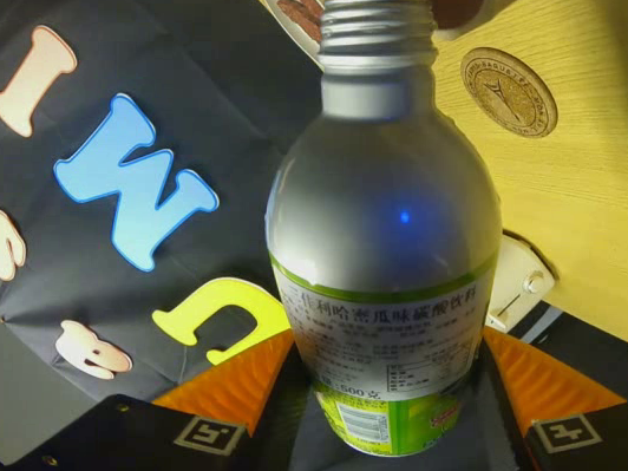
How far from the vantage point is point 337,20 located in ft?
0.236

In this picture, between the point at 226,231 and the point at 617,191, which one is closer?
the point at 617,191

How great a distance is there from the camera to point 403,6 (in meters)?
0.067

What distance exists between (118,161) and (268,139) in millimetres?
347

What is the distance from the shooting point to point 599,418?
6.4cm

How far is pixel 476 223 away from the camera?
0.272 feet

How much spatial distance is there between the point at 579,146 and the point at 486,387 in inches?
9.40

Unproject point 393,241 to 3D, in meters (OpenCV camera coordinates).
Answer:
(0.016, 0.002, 0.079)

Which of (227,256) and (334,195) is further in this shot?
(227,256)

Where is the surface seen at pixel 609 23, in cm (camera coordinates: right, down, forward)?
(15.2, -12.5, 12.8)

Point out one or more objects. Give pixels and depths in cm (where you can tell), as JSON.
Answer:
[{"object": "bottle", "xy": [381, 213], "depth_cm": 7.8}, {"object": "small dish", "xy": [292, 5]}, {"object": "small round medallion", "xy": [509, 91], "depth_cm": 25.1}]

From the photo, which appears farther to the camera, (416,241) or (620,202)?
(620,202)

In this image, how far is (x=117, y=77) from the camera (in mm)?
701

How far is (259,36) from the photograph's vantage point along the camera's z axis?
2.225ft

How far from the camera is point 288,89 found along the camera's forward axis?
715mm

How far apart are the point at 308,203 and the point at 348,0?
0.052 meters

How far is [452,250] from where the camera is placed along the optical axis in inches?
3.19

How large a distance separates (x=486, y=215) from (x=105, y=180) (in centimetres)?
87.2
